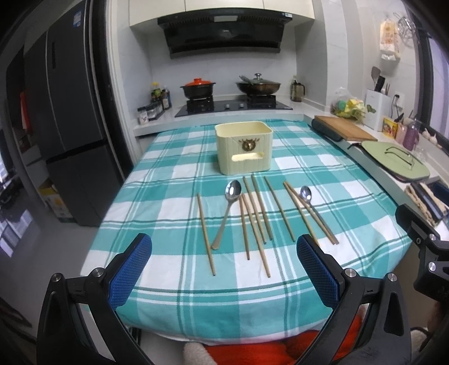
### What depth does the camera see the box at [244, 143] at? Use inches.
Estimated at 18.0 inches.

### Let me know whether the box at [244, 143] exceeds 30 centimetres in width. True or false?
False.

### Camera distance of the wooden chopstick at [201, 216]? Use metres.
Estimated at 0.385 metres.

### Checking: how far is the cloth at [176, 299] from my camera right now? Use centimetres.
About 23.1 centimetres.

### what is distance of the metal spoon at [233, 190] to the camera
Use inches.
The depth is 17.0 inches.

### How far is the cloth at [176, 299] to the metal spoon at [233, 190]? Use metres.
roughly 0.283 metres

